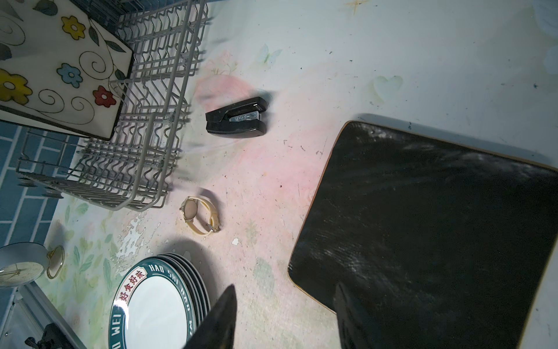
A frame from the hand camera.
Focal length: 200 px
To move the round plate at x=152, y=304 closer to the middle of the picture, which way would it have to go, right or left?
right

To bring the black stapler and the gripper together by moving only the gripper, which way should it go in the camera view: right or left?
left

